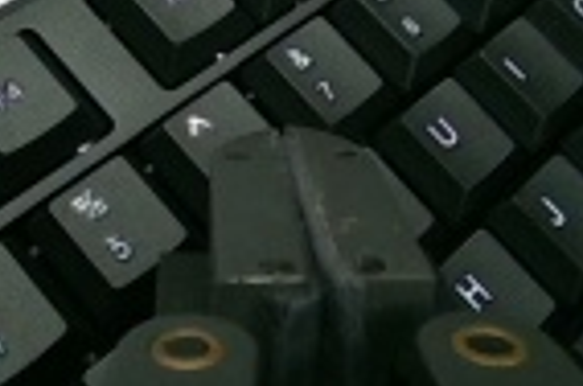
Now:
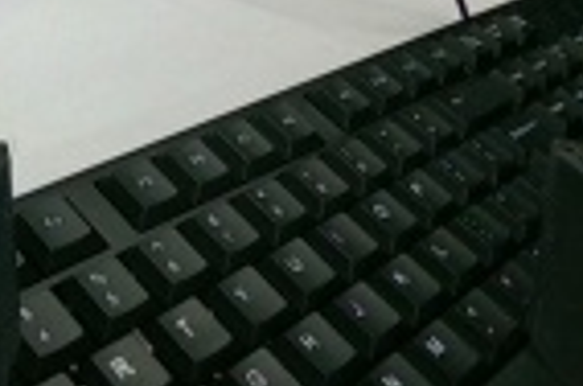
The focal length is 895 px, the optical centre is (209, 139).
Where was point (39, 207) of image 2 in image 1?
out of view
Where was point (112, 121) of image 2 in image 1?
out of view
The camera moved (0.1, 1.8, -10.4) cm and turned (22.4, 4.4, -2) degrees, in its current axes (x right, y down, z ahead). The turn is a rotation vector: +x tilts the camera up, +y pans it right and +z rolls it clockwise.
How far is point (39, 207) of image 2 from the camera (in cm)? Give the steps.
In image 1: out of view, so can't triangulate
Depth by eye ≈ 21.1 cm
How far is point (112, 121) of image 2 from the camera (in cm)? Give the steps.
In image 1: out of view, so can't triangulate
Depth by eye ≈ 27.8 cm
